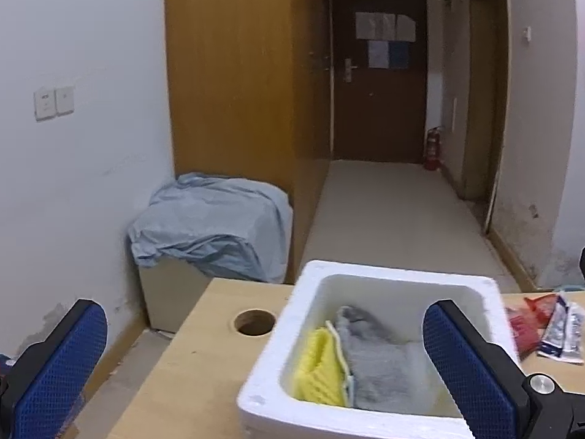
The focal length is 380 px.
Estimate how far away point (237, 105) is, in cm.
164.3
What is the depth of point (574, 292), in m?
0.467
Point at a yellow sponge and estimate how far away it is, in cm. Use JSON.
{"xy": [317, 381], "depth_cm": 25.8}
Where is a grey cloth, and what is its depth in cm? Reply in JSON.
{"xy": [229, 226], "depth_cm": 136.5}
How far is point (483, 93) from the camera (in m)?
2.540
